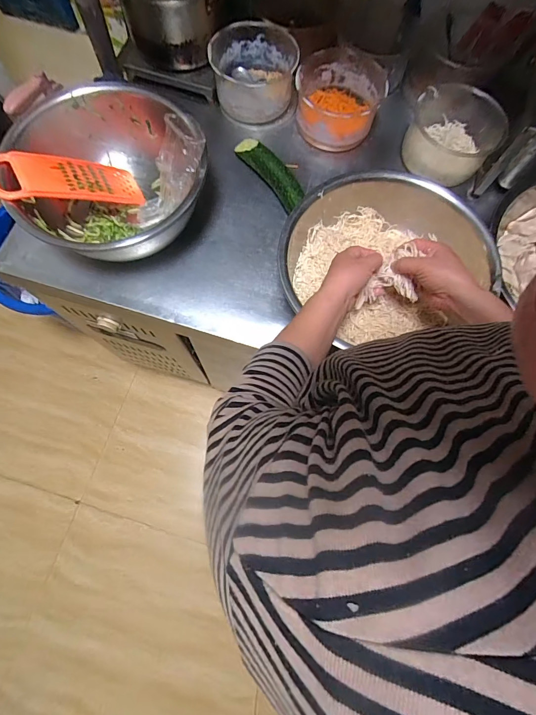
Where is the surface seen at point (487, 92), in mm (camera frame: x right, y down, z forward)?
(421, -508, 667)

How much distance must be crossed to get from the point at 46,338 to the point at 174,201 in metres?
1.11

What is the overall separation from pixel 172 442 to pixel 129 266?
836 millimetres

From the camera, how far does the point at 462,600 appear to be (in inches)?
4.33

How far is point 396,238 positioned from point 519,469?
1.963 feet

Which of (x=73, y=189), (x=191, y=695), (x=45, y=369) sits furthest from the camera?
(x=45, y=369)

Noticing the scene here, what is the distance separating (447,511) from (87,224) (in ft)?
2.46

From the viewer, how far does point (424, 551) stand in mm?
120

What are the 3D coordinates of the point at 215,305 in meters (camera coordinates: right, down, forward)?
(-0.095, -0.095, 0.635)

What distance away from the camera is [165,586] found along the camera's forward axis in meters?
1.22

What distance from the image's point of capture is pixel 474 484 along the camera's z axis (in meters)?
0.14

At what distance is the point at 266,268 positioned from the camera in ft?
2.17

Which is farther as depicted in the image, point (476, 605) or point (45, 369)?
point (45, 369)

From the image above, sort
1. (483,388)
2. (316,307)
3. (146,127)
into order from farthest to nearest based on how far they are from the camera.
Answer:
(146,127), (316,307), (483,388)

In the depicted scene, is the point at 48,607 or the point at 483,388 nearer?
the point at 483,388

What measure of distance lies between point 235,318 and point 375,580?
21.58 inches

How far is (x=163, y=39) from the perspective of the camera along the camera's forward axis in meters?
0.68

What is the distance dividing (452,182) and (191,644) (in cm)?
156.1

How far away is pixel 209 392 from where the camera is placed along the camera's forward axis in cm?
136.2

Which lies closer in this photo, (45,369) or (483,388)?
(483,388)

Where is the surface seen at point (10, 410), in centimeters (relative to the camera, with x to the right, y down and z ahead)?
(-98.3, 20.3, 132.9)

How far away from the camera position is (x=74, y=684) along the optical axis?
1.12 metres

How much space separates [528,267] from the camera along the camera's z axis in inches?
24.19
